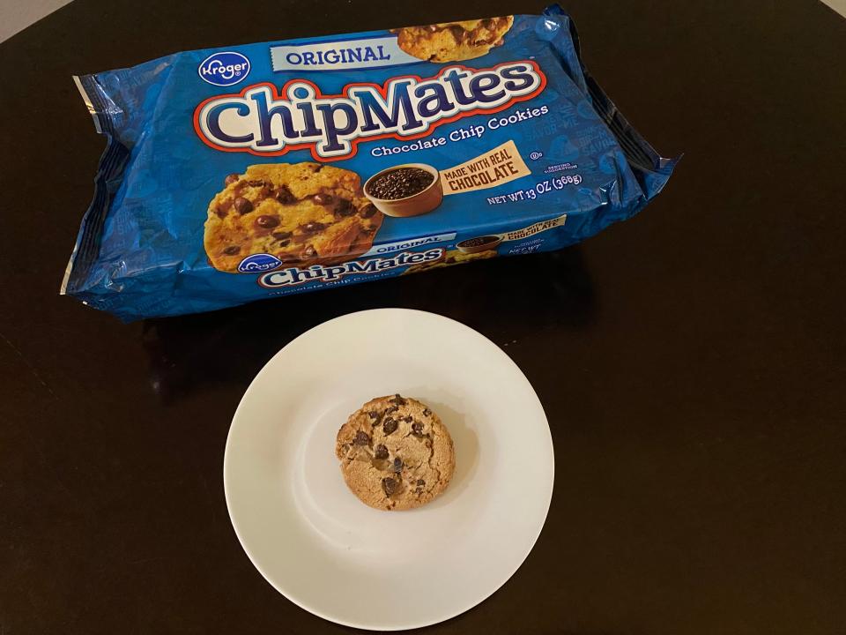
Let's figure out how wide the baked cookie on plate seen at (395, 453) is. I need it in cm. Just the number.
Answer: 5
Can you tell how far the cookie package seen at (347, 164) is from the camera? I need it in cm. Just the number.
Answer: 30
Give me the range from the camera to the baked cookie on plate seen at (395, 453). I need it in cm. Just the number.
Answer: 28
